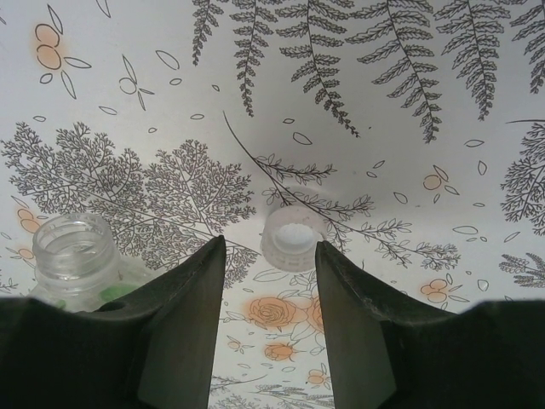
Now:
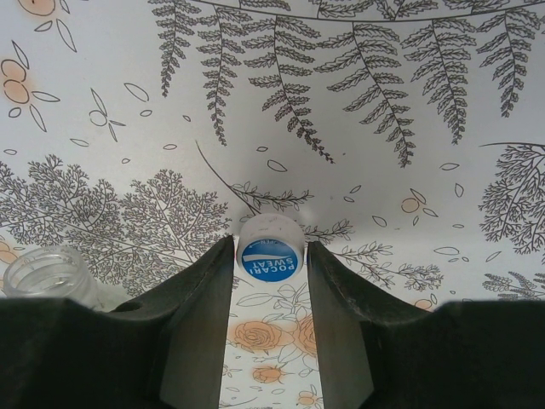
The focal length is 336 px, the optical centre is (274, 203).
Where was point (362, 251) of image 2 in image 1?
[381, 228]
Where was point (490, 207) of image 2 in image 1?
[512, 186]
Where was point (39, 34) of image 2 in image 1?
out of view
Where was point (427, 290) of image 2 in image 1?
[443, 269]
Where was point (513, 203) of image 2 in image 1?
[536, 182]
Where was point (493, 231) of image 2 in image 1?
[513, 211]
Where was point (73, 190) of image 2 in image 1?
[99, 159]
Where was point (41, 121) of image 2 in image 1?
[71, 88]
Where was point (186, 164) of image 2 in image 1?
[211, 135]
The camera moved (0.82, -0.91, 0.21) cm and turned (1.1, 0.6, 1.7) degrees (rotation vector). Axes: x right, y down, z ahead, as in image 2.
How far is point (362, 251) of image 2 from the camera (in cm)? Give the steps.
In image 1: (381, 228)
Lens distortion: small
Without the rotation = (381, 228) rotated by (-1.1, -0.6, -1.7) degrees = (378, 231)
Parallax in y = 231 − 251 = -20 px
Pixels from centre = 231 − 203 = 28 px
Depth = (focal length × move down − pixels from centre × move ahead) ÷ parallax = (336 × (-0.91) − 28 × 0.21) ÷ (-20) = (-305.76 − 5.88) ÷ (-20) = -311.64 ÷ (-20) = 15.6 cm
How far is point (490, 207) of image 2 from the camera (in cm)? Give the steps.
In image 1: (512, 186)
Lens distortion: small
Without the rotation = (512, 186) rotated by (-1.1, -0.6, -1.7) degrees = (506, 186)
Parallax in y = 186 − 207 = -21 px
Pixels from centre = 186 − 203 = -17 px
Depth = (focal length × move down − pixels from centre × move ahead) ÷ parallax = (336 × (-0.91) − (-17) × 0.21) ÷ (-21) = (-305.76 − (-3.57)) ÷ (-21) = -302.19 ÷ (-21) = 14.4 cm
